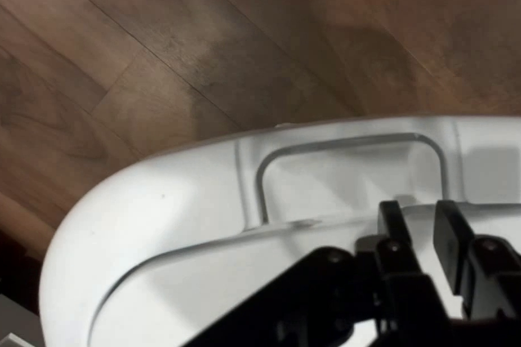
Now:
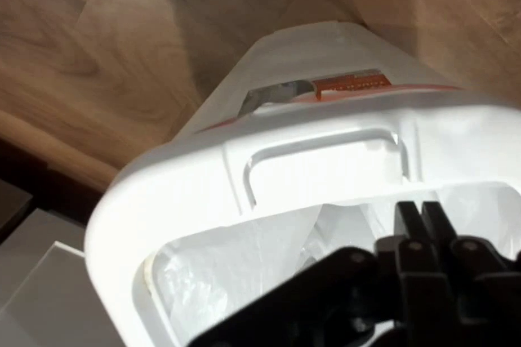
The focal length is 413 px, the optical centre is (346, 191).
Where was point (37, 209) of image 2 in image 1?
[1, 295]
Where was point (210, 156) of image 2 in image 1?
[220, 151]
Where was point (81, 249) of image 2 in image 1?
[38, 343]
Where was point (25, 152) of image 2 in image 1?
[7, 235]
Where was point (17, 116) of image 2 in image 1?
[10, 196]
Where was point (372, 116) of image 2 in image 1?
[407, 120]
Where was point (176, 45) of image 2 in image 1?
[186, 136]
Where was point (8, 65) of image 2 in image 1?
[15, 144]
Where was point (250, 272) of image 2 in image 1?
hidden
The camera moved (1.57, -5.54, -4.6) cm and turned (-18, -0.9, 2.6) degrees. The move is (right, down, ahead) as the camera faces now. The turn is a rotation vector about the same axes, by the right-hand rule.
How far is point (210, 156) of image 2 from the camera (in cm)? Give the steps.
In image 1: (220, 151)
Lens distortion: small
Corrected for the turn = (220, 151) rotated by (18, 0.9, -2.6) degrees = (212, 18)
Parallax in y = 18 - 156 = -138 px
Pixels from centre = 18 - 191 = -173 px
Depth = (focal length * move down - pixels from centre * move ahead) / parallax = (413 * (-5.54) - (-173) * (-4.6)) / (-138) = (-2288.02 - 795.8) / (-138) = -3083.82 / (-138) = 22.3 cm
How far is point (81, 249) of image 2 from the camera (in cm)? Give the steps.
In image 1: (38, 343)
Lens distortion: small
Corrected for the turn = (38, 343) rotated by (18, 0.9, -2.6) degrees = (71, 218)
Parallax in y = 218 - 249 = -31 px
Pixels from centre = 218 - 191 = 27 px
Depth = (focal length * move down - pixels from centre * move ahead) / parallax = (413 * (-5.54) - 27 * (-4.6)) / (-31) = (-2288.02 - (-124.2)) / (-31) = -2163.82 / (-31) = 69.8 cm
